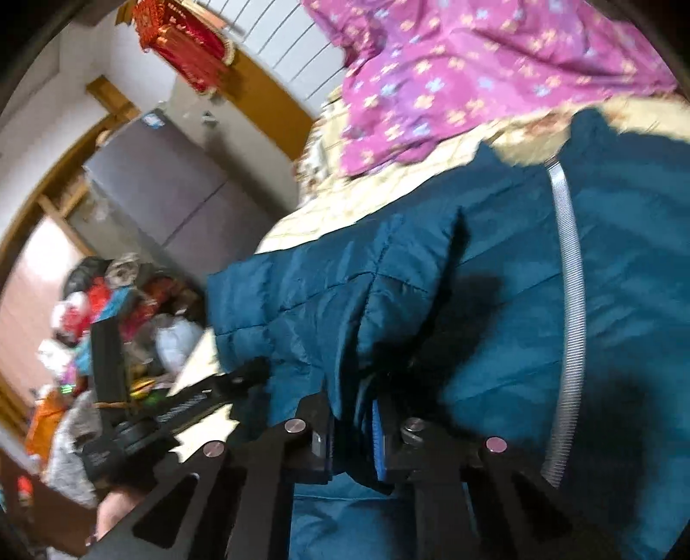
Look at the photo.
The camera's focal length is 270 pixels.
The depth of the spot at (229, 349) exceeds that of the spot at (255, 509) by 190 mm.
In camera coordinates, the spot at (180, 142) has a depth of 1008 mm.
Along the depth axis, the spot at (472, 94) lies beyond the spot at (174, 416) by 273 mm.
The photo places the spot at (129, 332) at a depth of 920 mm.
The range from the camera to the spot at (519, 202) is 166 mm.
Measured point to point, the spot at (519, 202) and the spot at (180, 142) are 1533 mm apart.
